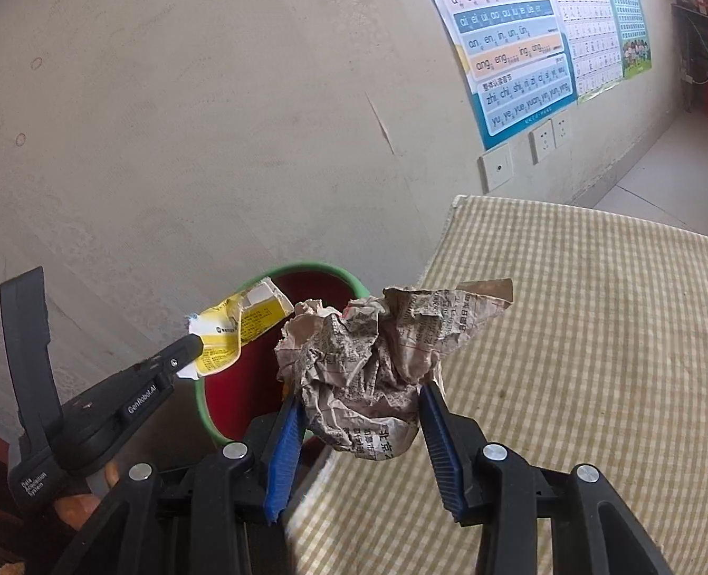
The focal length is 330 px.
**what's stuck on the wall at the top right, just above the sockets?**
Educational posters, the nearest one printed with pinyin syllables.

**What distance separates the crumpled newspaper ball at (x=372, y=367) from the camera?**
10.5 centimeters

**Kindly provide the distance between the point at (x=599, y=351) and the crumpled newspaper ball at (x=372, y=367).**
22.6 centimeters

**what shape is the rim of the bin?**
round

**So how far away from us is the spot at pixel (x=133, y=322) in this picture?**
44.9 centimeters

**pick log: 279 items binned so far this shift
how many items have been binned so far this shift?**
279 items

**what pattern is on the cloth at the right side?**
small beige and white checks

